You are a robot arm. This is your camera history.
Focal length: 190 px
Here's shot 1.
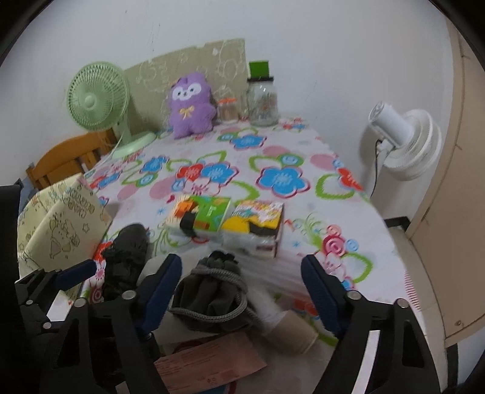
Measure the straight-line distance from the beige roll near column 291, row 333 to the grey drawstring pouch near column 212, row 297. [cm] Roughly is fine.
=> 7 centimetres.
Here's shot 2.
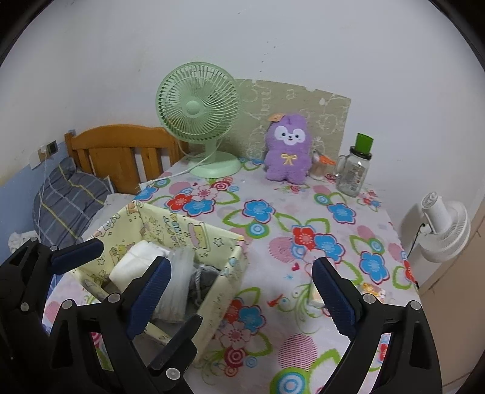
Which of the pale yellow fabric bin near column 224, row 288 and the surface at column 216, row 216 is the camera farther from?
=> The surface at column 216, row 216.
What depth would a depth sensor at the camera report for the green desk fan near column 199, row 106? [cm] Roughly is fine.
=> 37 centimetres.
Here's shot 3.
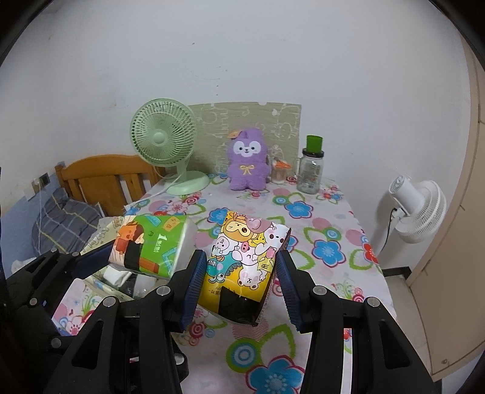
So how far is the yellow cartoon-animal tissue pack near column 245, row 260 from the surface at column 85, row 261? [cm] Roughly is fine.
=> 13 centimetres.
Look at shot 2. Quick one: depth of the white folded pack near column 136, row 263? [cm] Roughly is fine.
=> 23 centimetres.
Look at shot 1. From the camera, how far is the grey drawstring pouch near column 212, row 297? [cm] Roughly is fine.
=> 11 centimetres.
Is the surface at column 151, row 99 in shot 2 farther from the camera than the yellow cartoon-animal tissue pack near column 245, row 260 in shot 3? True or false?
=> True.
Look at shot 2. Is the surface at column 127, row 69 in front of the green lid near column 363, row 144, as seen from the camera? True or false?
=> False.
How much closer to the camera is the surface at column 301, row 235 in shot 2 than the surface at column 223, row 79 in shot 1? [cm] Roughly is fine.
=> 14 centimetres.
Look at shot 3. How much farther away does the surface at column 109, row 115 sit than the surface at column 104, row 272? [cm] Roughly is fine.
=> 36 centimetres.
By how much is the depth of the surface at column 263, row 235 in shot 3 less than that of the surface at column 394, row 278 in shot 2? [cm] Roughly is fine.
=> 14 centimetres.
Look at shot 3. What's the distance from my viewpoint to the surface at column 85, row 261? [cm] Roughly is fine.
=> 11 centimetres.
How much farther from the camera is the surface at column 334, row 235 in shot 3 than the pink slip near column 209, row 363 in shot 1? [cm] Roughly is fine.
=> 31 centimetres.
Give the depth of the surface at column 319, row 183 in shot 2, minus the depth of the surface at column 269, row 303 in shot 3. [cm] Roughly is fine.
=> 26 centimetres.
